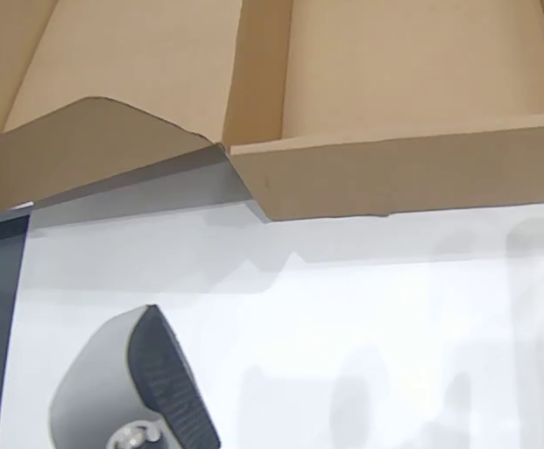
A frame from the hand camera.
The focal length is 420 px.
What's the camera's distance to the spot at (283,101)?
~32.6 centimetres
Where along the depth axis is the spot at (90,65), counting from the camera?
~34.2 centimetres
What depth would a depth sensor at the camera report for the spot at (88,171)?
~26.0 centimetres
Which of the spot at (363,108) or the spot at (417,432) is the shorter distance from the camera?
The spot at (417,432)
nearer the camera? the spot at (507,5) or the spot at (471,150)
The spot at (471,150)
